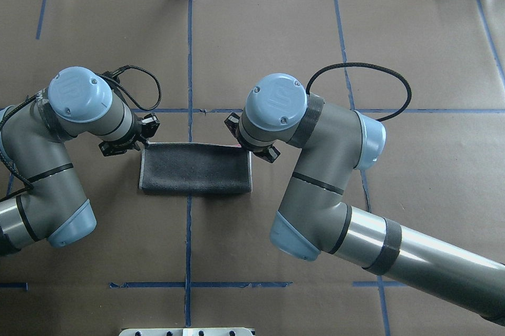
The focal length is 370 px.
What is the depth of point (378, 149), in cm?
49.5
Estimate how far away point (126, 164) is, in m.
0.85
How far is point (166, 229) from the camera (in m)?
0.80
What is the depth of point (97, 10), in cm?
100.4
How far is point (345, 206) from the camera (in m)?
0.51
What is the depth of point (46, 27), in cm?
97.5
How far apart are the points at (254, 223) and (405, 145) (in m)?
0.41
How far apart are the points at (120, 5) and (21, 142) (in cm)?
63.5
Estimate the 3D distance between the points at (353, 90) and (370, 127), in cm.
47.0
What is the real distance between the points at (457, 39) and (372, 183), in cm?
49.7
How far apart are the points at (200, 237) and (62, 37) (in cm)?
63.3
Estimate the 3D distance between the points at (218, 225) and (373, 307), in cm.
34.9
